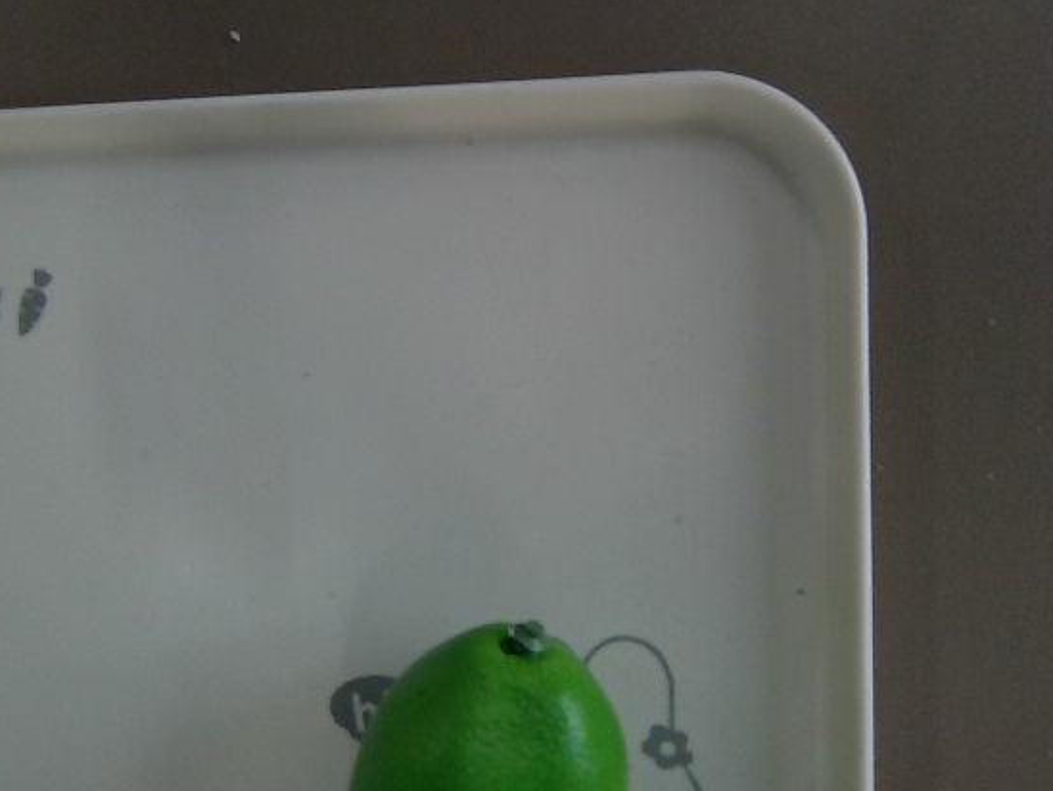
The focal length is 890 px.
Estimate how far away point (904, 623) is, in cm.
19.1
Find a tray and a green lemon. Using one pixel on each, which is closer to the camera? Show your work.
Tray: at (254, 396), depth ~ 21.5 cm
Green lemon: at (497, 709), depth ~ 16.6 cm
Comparison: 16.6 < 21.5
Answer: green lemon
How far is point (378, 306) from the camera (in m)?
0.21
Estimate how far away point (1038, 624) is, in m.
0.19
